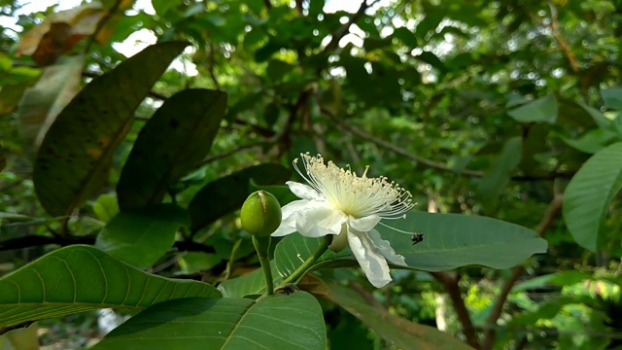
Input: Out of the white flower petal near (368, 259) and point (143, 231), which one is the farther away?
Output: point (143, 231)
Input: i need the depth for the guava flower
In cm, please.
Output: 25.4
Input: Looking at this photo, what's the depth of the flower stem near (264, 261)? In cm, please.
Output: 22.3
Input: Not the pixel distance, the real one: how far is the guava flower near (346, 213) from the white flower petal near (368, 259)? In cm, please.
Output: 2.4
Input: does point (122, 75) exceed 10 cm in distance from the camera
Output: yes
Input: From the camera's point of view, is the large green leaf near (435, 244) more than 10 cm away?
Output: yes
Input: What's the depth of point (50, 86) in this frame? In cm, please.
Output: 30.0
